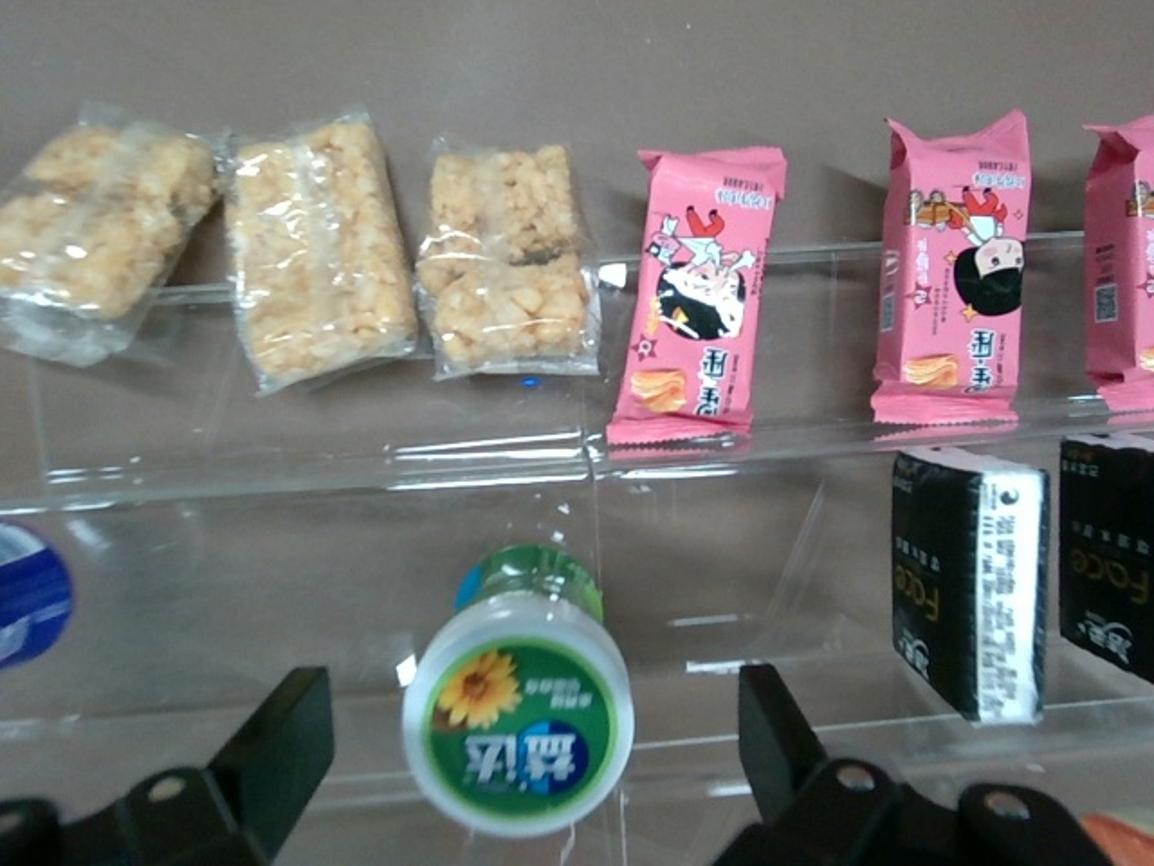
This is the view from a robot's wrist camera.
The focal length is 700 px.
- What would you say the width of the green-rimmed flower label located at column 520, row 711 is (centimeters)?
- Somewhere near 4.4 cm.
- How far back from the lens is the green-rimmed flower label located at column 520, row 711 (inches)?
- About 6.4 in.
